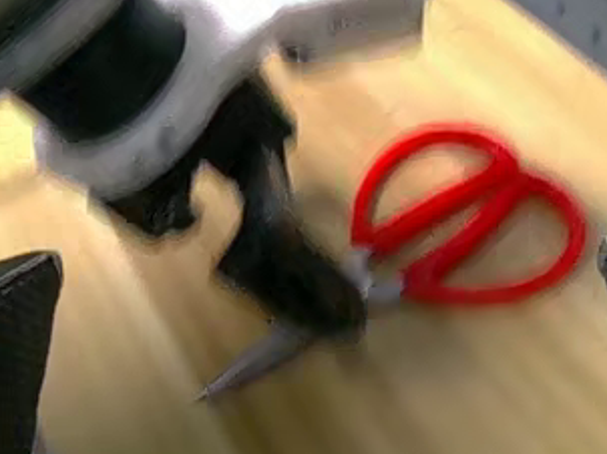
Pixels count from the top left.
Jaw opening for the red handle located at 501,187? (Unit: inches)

Roughly 3.4 inches

